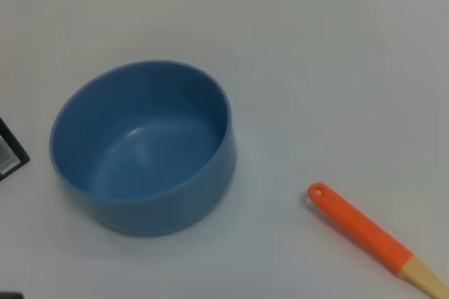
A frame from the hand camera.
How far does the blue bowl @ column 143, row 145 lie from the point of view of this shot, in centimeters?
47 cm
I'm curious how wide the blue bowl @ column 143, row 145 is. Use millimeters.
110 mm
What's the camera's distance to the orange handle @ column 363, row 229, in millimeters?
398 mm
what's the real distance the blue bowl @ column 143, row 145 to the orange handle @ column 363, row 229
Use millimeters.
172 mm
